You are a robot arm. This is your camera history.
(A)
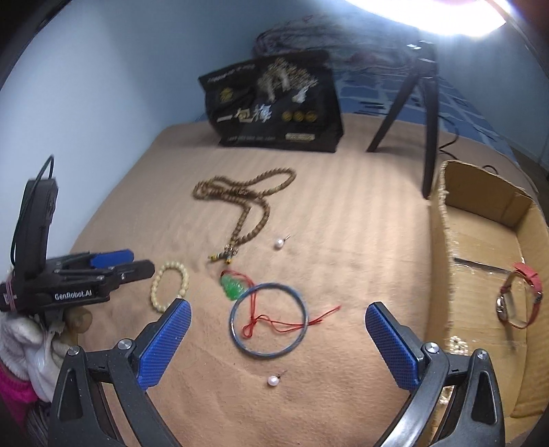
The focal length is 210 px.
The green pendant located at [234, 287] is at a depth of 8.0 inches.
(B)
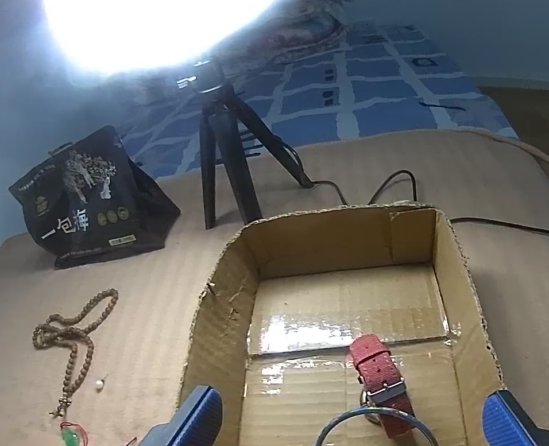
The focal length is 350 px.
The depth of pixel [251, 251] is 11.7 inches.
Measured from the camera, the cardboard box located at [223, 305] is 10.2 inches away.
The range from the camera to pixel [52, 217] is 17.2 inches.
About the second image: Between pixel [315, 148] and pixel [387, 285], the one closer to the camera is pixel [387, 285].
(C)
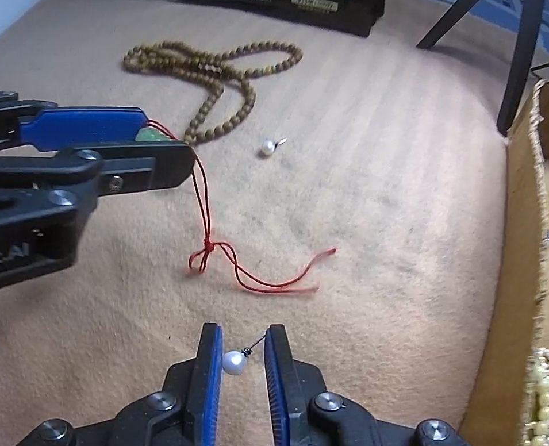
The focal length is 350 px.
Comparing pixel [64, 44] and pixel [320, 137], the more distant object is pixel [64, 44].
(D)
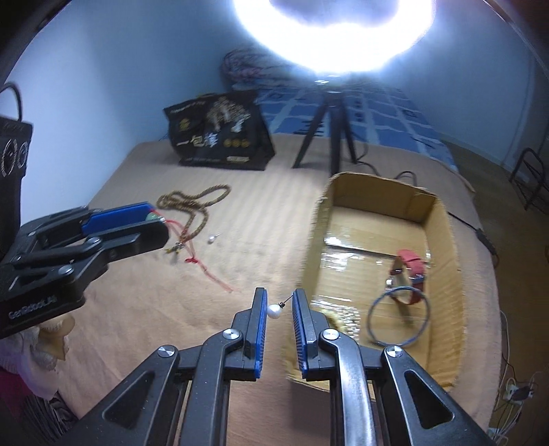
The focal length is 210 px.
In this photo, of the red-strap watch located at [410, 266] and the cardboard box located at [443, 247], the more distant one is the cardboard box.
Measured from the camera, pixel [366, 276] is 9.5 inches away.
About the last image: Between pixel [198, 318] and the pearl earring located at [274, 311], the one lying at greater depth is pixel [198, 318].
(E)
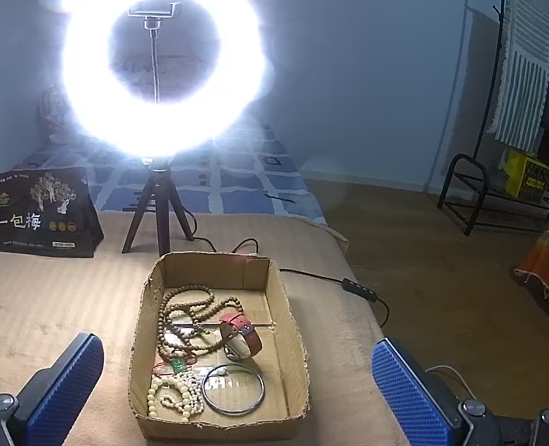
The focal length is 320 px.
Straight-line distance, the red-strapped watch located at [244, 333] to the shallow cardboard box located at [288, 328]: 2.4 inches.
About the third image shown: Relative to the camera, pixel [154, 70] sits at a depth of 10.7 inches.
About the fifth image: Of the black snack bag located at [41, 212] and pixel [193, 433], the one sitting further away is the black snack bag located at [41, 212].
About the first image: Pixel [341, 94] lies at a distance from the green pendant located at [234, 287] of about 23.9 inches.
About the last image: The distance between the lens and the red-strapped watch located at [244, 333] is 13.6 inches.
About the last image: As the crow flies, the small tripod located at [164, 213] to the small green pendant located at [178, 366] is 9.2 inches.
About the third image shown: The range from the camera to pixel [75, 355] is 6.0 inches.
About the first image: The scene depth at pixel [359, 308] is 6.5 inches.
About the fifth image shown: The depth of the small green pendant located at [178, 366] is 13.5 inches.
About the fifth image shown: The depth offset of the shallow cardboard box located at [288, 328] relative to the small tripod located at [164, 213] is -3.7 inches.
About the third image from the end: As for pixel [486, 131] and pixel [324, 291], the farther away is pixel [486, 131].
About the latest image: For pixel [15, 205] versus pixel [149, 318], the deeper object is pixel [15, 205].
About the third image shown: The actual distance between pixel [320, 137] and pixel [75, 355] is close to 7.7 inches.
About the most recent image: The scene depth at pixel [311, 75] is 64.2 inches.
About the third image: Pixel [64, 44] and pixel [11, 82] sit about 2.9 inches from each other.
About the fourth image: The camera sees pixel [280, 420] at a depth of 6.2 inches.
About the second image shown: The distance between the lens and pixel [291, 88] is 30.7 inches.
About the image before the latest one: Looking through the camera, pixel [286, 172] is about 15.4 inches away.
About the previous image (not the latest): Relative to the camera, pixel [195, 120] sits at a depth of 14.7 inches.
